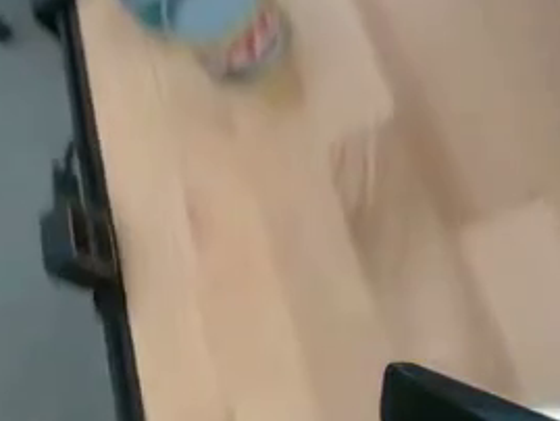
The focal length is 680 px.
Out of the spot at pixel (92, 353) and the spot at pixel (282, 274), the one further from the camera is the spot at pixel (92, 353).
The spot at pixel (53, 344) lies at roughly 1.432 meters from the camera.
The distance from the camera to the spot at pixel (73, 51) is 0.537 meters.
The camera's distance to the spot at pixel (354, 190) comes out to 0.402 meters.
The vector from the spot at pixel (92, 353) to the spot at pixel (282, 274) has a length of 1.098 meters.
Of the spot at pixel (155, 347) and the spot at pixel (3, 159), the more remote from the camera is the spot at pixel (3, 159).
